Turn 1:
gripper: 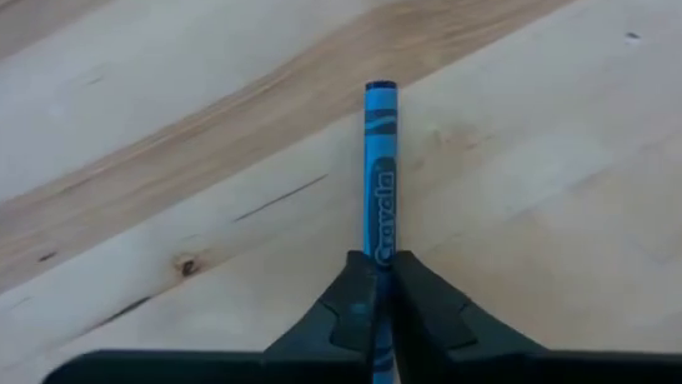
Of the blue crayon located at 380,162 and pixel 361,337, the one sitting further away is the blue crayon located at 380,162.
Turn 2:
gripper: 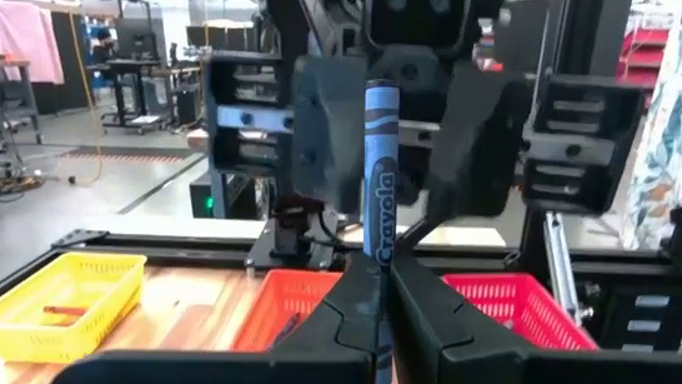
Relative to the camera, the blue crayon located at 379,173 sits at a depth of 0.10 m.
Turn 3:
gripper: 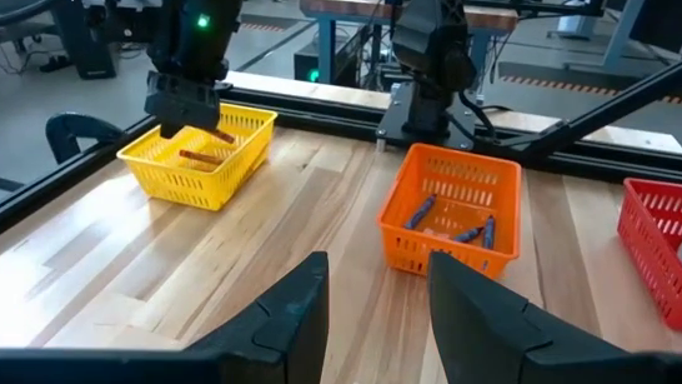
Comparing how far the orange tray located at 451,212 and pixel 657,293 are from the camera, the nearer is pixel 657,293.
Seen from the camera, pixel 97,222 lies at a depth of 0.41 m.
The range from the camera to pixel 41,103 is 2.67 m.
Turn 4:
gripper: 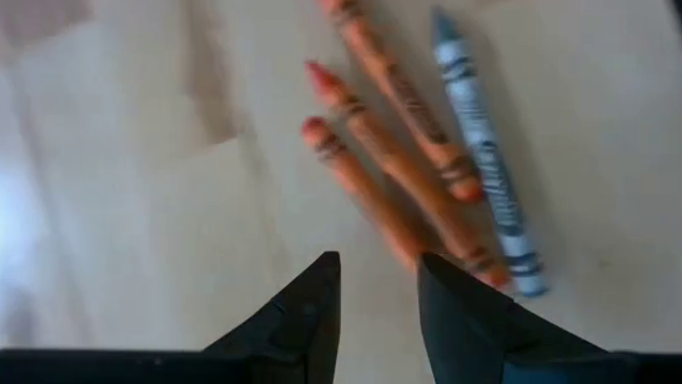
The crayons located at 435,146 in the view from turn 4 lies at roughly 0.12 m from the camera.
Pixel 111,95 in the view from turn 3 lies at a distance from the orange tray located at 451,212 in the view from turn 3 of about 2.99 m.
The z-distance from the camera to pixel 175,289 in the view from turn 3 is 0.34 m.
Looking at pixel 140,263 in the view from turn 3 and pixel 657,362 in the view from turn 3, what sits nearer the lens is pixel 657,362 in the view from turn 3.
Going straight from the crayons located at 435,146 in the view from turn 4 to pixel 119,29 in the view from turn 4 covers 0.13 m.
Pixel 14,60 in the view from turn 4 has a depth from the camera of 0.16 m.
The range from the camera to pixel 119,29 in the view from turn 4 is 0.15 m.
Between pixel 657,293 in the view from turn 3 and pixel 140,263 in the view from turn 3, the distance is 0.45 m.
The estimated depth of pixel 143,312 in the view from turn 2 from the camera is 0.51 m.
